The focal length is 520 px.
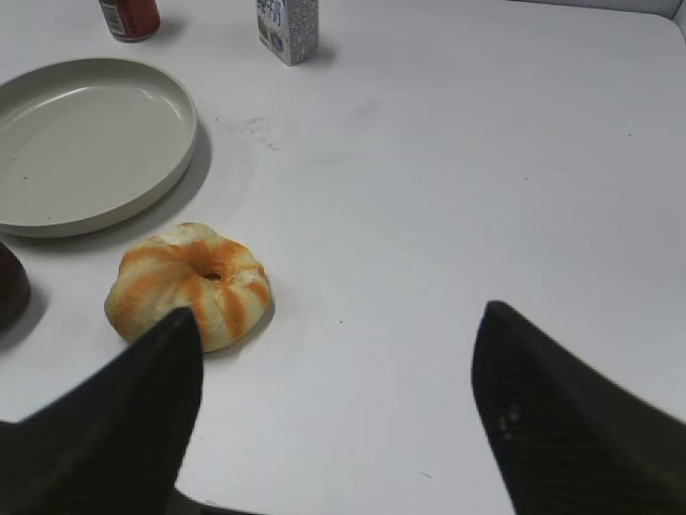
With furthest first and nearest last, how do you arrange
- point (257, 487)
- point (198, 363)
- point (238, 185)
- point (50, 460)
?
point (238, 185)
point (257, 487)
point (198, 363)
point (50, 460)

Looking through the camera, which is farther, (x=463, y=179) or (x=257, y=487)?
(x=463, y=179)

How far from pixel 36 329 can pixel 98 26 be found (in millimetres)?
387

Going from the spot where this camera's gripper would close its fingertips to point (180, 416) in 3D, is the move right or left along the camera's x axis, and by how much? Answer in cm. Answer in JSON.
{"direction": "left", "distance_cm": 3.2}

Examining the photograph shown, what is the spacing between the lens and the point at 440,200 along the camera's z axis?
44.0 cm

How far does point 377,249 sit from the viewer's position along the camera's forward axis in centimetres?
41.0

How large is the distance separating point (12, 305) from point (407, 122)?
353 millimetres

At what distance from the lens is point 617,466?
6.5 cm

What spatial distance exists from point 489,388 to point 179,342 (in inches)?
2.53

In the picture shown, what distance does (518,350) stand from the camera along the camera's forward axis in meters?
0.097

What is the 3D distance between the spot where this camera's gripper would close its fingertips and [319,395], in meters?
0.232

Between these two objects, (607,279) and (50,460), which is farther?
(607,279)

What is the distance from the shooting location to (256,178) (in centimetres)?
45.6

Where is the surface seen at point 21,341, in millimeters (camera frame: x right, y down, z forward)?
(-221, 71, 363)

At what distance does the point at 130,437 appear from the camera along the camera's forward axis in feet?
0.271

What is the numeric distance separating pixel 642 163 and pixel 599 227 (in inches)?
3.63

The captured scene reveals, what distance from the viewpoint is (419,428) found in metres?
0.326

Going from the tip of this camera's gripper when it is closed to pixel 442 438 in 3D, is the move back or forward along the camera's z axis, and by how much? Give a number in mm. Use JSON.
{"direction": "forward", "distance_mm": 201}

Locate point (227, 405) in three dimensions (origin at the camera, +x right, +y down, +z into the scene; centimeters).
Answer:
(-7.5, 10.6, 33.6)

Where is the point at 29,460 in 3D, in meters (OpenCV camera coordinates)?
(-0.039, 0.028, 0.065)

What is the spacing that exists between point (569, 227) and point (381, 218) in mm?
150

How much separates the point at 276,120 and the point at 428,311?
0.241 m

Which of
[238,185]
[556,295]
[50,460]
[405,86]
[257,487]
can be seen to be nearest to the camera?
[50,460]

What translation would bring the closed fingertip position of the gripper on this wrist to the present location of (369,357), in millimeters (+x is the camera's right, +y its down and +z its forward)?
(17, 55, 234)

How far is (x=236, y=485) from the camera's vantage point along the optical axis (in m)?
0.307

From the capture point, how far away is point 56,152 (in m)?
0.464
